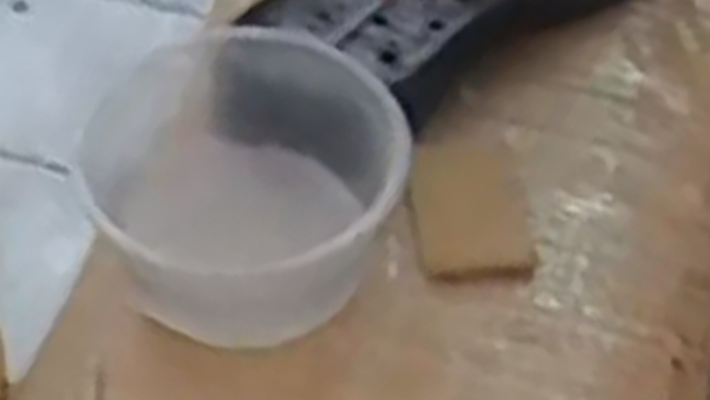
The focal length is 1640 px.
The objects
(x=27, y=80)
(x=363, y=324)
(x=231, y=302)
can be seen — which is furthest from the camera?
(x=27, y=80)

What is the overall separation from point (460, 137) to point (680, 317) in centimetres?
13.6

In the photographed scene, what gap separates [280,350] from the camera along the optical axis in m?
0.700

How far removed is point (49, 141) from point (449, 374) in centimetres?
28.6

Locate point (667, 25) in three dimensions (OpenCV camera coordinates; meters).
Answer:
(0.158, -0.088, 0.835)

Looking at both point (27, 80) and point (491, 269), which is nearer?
point (491, 269)

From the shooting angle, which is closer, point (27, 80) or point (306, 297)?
point (306, 297)

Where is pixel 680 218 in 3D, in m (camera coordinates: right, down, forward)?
(0.152, 0.009, 0.766)

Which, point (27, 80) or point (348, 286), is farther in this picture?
point (27, 80)

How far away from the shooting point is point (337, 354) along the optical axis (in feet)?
2.303

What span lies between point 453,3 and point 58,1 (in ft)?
0.759

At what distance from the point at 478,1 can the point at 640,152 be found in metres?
0.112

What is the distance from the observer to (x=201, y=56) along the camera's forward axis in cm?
73.0

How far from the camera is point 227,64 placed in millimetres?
728

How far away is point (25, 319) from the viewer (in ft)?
2.494

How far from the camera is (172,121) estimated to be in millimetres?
743

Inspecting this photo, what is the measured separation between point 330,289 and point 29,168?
0.206m

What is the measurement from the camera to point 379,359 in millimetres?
699

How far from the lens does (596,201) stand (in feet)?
2.489

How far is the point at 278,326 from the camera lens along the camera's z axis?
0.662 meters

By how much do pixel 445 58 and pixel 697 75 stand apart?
136mm

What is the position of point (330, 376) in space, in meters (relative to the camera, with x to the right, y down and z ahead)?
(-0.010, 0.075, 0.693)

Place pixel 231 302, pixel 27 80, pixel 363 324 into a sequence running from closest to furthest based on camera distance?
pixel 231 302 < pixel 363 324 < pixel 27 80
